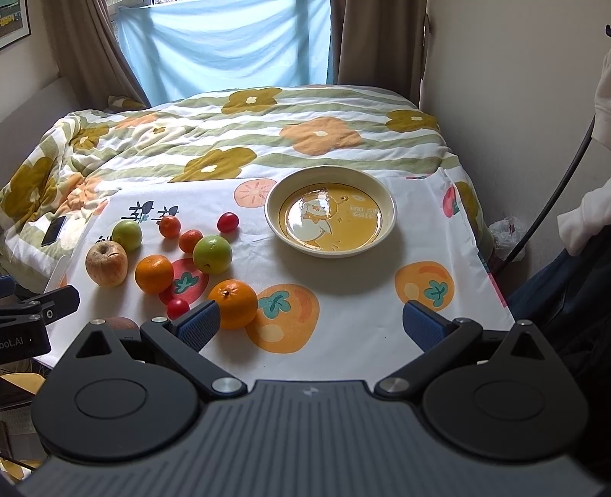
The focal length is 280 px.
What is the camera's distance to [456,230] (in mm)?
396

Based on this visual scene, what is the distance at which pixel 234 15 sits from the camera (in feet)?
3.987

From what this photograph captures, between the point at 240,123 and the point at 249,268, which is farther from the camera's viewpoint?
the point at 240,123

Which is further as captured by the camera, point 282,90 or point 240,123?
point 282,90

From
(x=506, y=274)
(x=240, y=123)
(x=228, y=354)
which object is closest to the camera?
(x=228, y=354)

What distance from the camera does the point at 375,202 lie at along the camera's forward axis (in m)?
0.464

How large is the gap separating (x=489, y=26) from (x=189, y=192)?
113.6 cm

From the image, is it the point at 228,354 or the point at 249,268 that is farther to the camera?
the point at 249,268

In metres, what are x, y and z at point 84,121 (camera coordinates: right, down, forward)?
(-1.235, -0.622, 1.104)

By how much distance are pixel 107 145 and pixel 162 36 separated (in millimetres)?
804

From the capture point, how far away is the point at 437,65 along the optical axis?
1.131 m

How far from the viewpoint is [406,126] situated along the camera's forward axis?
1.018 m

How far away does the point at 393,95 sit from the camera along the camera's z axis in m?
1.307

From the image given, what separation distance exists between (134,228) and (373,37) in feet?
4.791

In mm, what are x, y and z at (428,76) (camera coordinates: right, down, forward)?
(637, -841, 1253)

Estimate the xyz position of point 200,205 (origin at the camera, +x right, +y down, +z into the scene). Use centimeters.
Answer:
(-19.4, -5.2, 48.4)

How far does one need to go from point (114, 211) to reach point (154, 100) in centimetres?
146.7

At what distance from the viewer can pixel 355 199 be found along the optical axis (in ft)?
1.553

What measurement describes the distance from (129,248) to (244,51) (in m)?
1.478

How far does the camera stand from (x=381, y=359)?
11.76 inches

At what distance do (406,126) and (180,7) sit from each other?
4.689 feet

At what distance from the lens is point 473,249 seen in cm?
33.6

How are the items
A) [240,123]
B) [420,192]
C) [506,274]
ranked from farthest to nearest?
1. [240,123]
2. [506,274]
3. [420,192]
